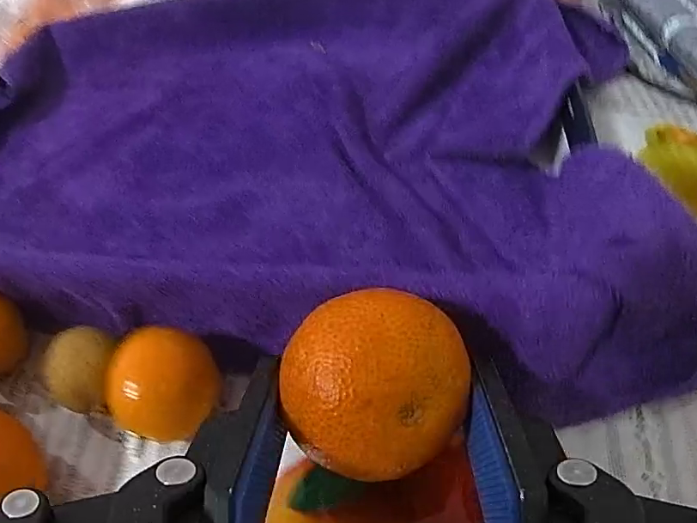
The estimated width of the large round orange near (376, 364) is 3.8 centimeters.
The grey checked cloth is at a depth of 22.2 centimeters.
The Euclidean distance from the grey checked cloth near (676, 15) to the purple terry towel near (215, 167) measures 23.6 centimeters.
Given the large round orange near (376, 364) and the purple terry towel, the farther one from the lens is the purple terry towel.
